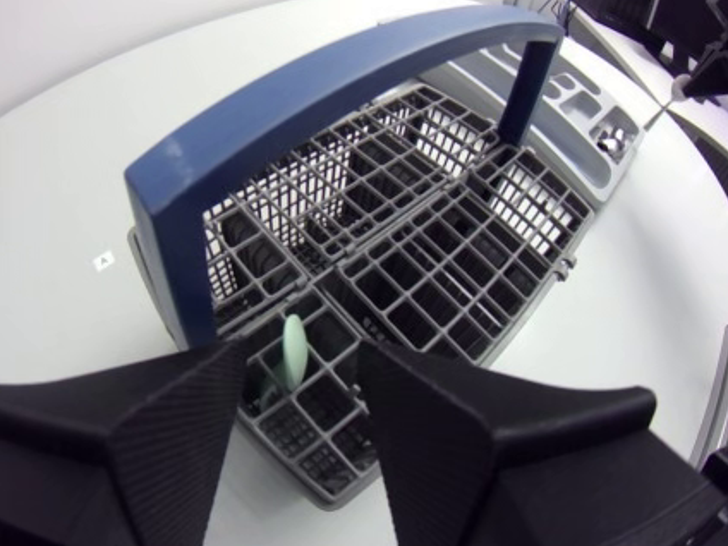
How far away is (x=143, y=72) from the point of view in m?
0.415

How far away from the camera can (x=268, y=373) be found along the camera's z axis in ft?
0.437

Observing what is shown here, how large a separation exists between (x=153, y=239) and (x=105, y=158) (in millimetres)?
363

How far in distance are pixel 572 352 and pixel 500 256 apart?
0.578ft

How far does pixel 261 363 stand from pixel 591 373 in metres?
0.285

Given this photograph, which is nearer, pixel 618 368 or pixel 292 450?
pixel 292 450

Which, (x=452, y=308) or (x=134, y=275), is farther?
(x=134, y=275)

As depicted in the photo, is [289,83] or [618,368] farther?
[618,368]

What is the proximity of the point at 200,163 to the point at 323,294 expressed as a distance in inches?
3.79

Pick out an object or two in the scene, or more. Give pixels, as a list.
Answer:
- green-handled utensil (291,349)

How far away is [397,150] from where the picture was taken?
0.213 metres

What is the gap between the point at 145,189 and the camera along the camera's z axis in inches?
2.41

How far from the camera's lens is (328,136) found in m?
0.205

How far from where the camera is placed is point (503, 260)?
0.183m

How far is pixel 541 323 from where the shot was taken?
306 mm

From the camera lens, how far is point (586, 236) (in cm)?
36.7

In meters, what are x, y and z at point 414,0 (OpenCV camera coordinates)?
(0.127, -0.551, 0.656)

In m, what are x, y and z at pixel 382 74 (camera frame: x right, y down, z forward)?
(0.005, -0.043, 0.077)
